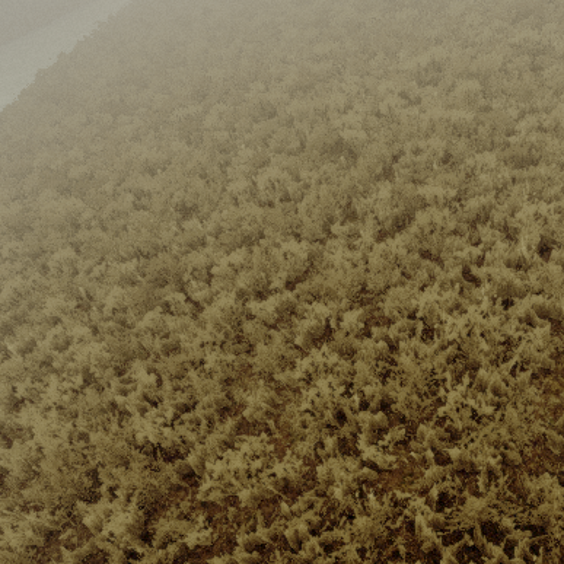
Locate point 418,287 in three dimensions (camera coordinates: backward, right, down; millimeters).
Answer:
(-6422, 1963, 88)

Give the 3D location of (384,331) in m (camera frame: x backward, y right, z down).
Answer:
(-6.00, 1.37, 0.66)

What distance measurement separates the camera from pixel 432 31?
13235 mm

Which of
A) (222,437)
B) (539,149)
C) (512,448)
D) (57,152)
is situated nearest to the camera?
(512,448)

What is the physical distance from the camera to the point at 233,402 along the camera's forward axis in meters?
6.37

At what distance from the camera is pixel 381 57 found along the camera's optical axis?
12862 mm

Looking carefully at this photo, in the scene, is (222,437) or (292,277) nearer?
(222,437)

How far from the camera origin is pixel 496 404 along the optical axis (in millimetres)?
4943

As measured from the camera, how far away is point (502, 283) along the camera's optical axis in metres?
5.88

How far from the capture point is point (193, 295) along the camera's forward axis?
8.02 m

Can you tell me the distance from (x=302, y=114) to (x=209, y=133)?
237cm

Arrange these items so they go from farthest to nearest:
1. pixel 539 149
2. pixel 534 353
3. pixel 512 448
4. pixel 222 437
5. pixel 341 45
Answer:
pixel 341 45
pixel 539 149
pixel 222 437
pixel 534 353
pixel 512 448

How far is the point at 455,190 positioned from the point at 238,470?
5.18 m

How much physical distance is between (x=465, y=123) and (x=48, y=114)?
52.4ft

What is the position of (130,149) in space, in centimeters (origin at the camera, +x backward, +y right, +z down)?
(-1375, -416, -370)

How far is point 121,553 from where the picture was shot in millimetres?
5073

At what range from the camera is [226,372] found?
263 inches

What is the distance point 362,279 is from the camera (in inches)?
273

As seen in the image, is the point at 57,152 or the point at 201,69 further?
the point at 201,69

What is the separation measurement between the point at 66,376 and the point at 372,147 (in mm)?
6956
